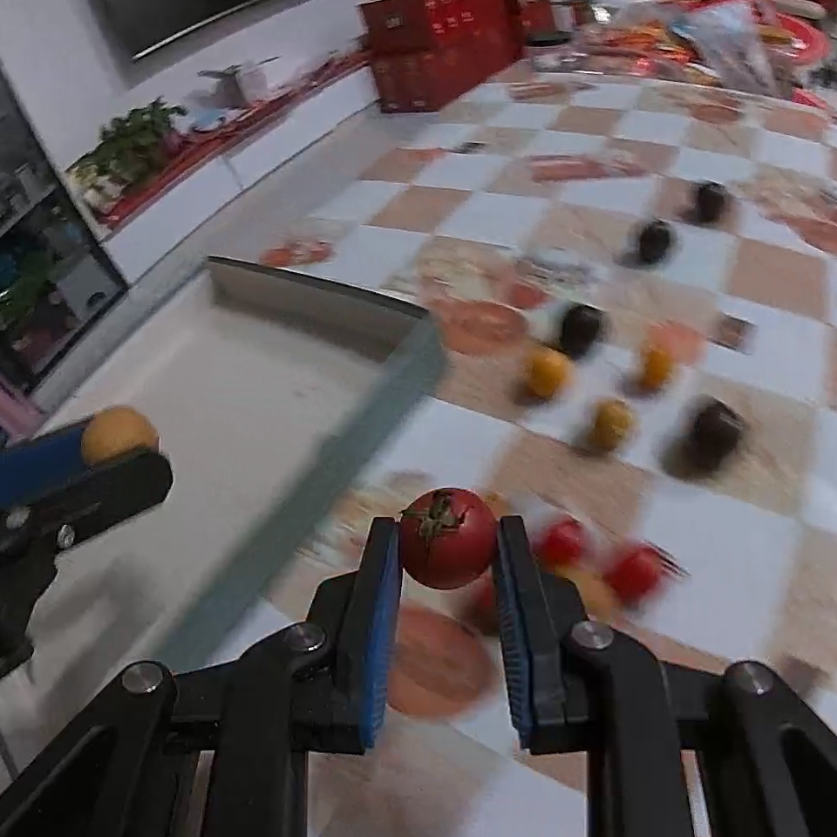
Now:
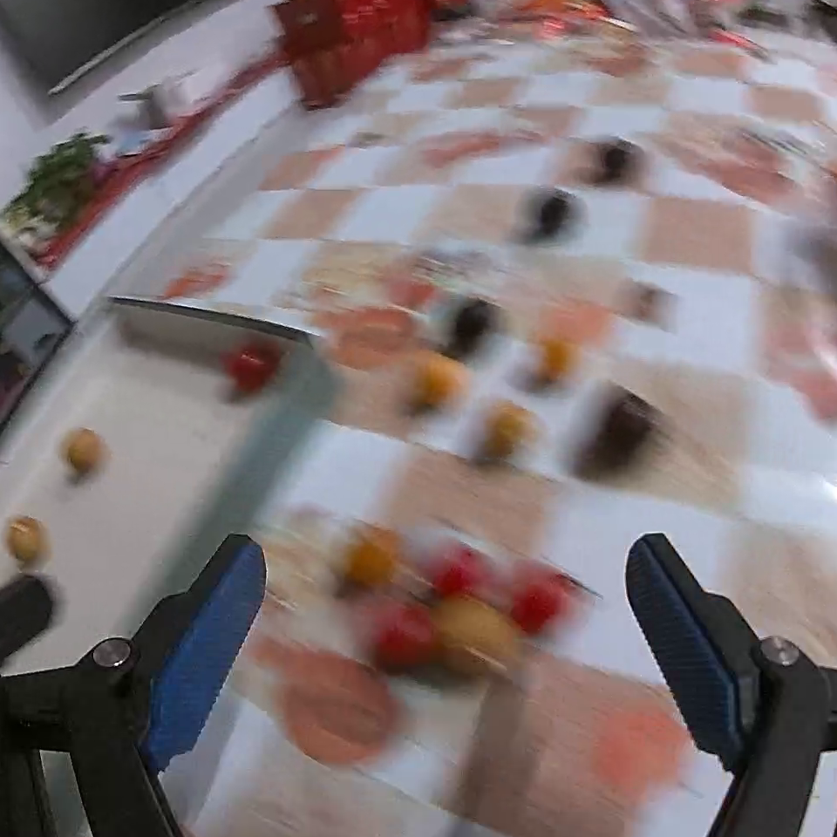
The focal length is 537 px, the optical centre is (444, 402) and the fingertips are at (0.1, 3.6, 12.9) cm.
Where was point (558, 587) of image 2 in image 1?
[656, 565]
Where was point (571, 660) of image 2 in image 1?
[657, 633]
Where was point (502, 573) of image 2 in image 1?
[604, 549]
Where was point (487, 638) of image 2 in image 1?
[589, 606]
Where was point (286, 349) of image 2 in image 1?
[409, 325]
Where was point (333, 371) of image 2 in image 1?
[443, 353]
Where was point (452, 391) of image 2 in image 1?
[558, 385]
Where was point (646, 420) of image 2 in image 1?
[739, 431]
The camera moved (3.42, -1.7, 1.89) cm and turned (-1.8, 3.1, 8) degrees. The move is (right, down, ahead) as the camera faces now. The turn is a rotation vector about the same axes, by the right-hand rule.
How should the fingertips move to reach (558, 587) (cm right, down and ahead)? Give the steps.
Match in image 1: (656, 565)
Lens distortion: too large to triangulate
Estimated depth ≈ 15.8 cm
Right of the camera ≈ 3.6 cm
Down from the camera ≈ 5.8 cm
Offset = (right, down, depth) − fingertips = (3.6, 5.8, 15.8) − (0.1, 3.6, 12.9) = (3.5, 2.2, 2.9) cm
If I closed now, would that point be between the fingertips? no
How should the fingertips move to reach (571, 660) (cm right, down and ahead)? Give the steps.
Match in image 1: (657, 633)
Lens distortion: noticeable, but triangulation still works here
With the camera's turn undone = (657, 633) rotated by (1.8, -3.1, -8) degrees = (650, 580)
Parallax in y = 580 − 660 = -80 px
Pixels from centre = 580 − 402 = 178 px
Depth = (focal length × move down − pixels from centre × move ahead) / parallax = (537 × (-1.7) − 178 × 1.89) / (-80) = (-912.9 − 336.42) / (-80) = -1249.32 / (-80) = 15.6 cm
Right of the camera ≈ 4.1 cm
Down from the camera ≈ 8.4 cm
Offset = (right, down, depth) − fingertips = (4.1, 8.4, 15.6) − (0.1, 3.6, 12.9) = (4.0, 4.8, 2.7) cm
If I closed now, would that point be between the fingertips? no
